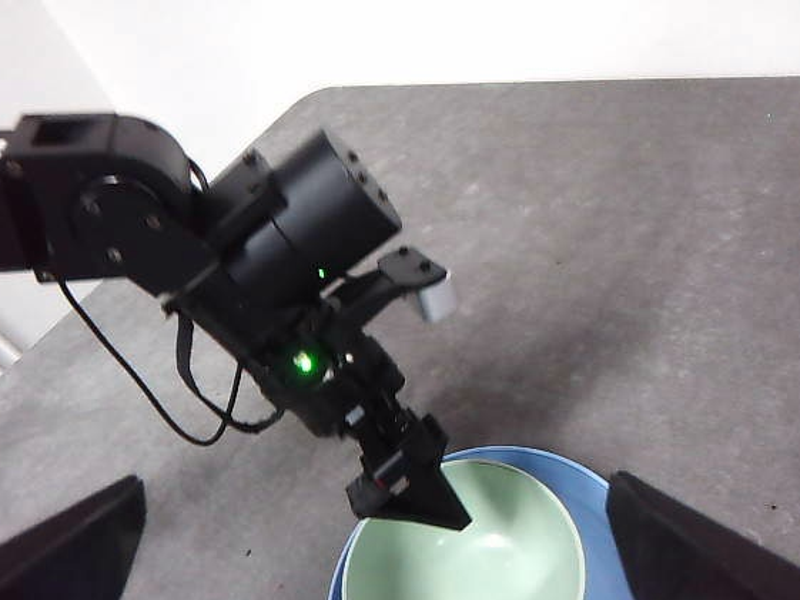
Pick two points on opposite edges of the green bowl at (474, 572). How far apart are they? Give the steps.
Real span: about 13.4 cm
Edges: (344, 572), (583, 572)
Span in pixels = 583 - 344 = 239 px
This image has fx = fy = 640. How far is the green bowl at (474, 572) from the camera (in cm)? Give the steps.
Depth = focal length * real span / span in pixels = 640 * 13.4 / 239 = 35.9 cm
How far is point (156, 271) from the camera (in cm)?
25.2
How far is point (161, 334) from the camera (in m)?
0.709
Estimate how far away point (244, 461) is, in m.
0.538
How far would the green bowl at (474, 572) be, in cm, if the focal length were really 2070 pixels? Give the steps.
Depth = focal length * real span / span in pixels = 2070 * 13.4 / 239 = 116.1 cm
